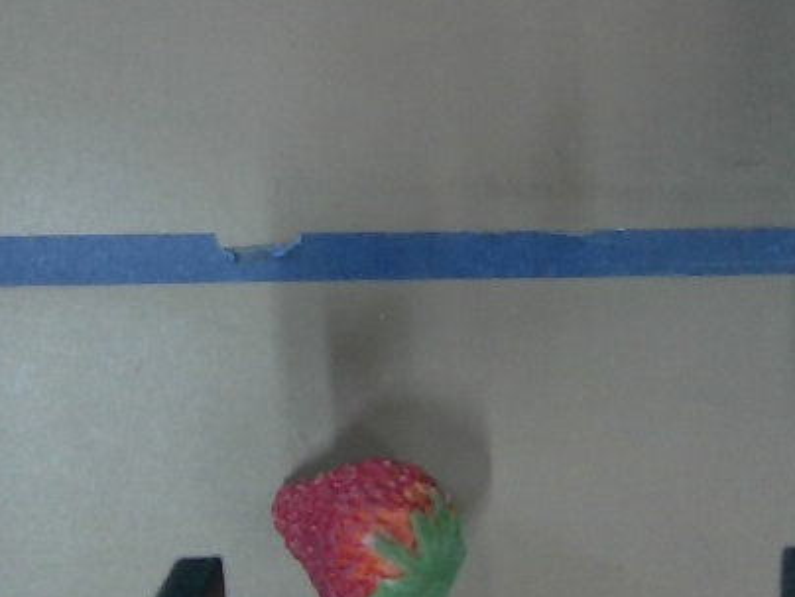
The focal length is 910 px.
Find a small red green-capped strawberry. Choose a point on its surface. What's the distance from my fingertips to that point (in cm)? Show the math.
Where the fingertips would meet: pixel (497, 574), depth ≈ 16.0 cm
Small red green-capped strawberry: pixel (370, 527), depth ≈ 16.5 cm
Ahead = object depth - fingertip depth = 16.5 - 16.0 = 0.5 cm
Right of the fingertips ≈ -2.2 cm
Down from the fingertips ≈ -0.7 cm
Distance = √(ahead² + right² + down²) = √(0.5² + (-2.2)² + (-0.7)²) = 2.4 cm
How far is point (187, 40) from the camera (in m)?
0.170
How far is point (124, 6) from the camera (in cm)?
16.8
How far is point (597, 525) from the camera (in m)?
0.200
